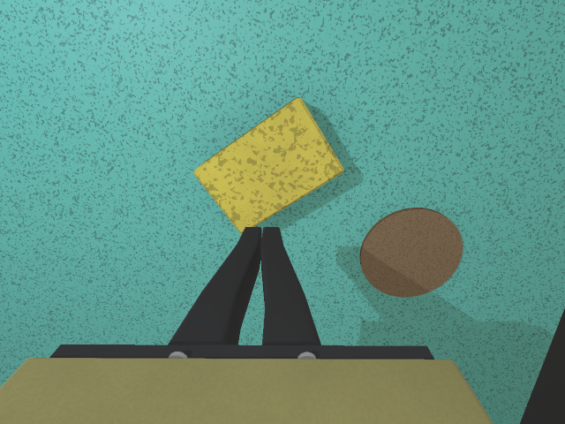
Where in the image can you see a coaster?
(410, 252)

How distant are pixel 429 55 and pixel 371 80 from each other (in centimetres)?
4.3

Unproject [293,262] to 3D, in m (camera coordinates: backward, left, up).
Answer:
(-0.285, -0.010, -0.047)

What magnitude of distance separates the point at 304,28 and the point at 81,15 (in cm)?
15.6

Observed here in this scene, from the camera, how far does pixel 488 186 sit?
0.831 ft

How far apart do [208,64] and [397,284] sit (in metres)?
0.245

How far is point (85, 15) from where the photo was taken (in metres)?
0.215

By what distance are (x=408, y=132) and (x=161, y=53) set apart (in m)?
0.193

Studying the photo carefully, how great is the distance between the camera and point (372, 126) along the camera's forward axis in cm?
23.8

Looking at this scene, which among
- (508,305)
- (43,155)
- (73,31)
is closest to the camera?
(73,31)

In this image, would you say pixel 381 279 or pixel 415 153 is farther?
pixel 381 279

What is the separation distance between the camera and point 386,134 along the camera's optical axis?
240 millimetres

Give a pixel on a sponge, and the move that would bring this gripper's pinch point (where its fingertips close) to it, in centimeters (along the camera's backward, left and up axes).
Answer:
[269,166], offset (-5.2, -0.2, 4.7)

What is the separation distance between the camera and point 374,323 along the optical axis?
0.308 metres

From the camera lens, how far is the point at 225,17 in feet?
0.701

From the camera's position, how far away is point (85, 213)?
0.271 meters

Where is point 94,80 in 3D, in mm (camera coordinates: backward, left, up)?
(-231, 141, 98)

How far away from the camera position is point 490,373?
328 millimetres

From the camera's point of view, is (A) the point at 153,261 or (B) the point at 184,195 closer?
(B) the point at 184,195
